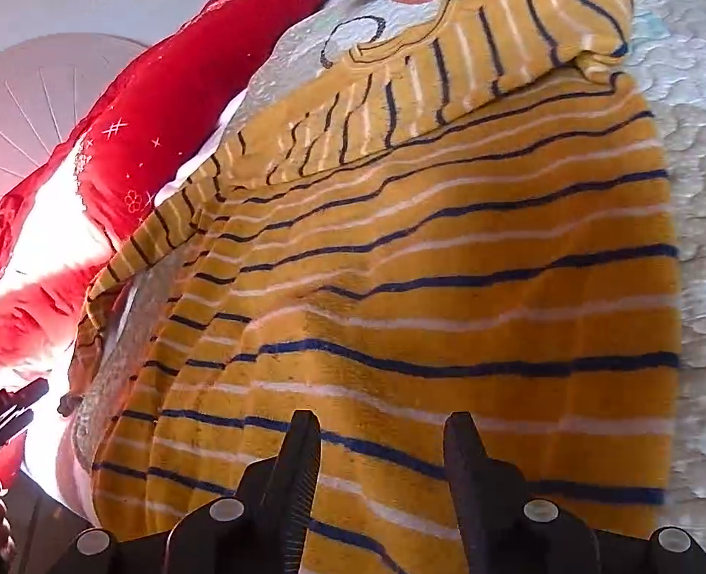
(1) Camera-to-spot at pixel 140,267 range? Answer in metres.
Solution: 0.483 m
(2) How much distance lies between the spot at pixel 617,22 and the spot at pixel 283,127, point to point? Answer in metres.
Solution: 0.370 m
(3) the spot at pixel 671,252 vs the spot at pixel 204,39, which is further away
Solution: the spot at pixel 204,39
(4) Tell me how far into the scene the spot at pixel 470,310 sits, measured from the camera. Answer in metres.
Solution: 0.179 m
(5) Which sits further from the lens, the spot at pixel 617,22 or the spot at pixel 167,550?
Solution: the spot at pixel 617,22
(6) What's the z-distance of the spot at pixel 283,127 from the camera? Answer in metres.
Solution: 0.491 m
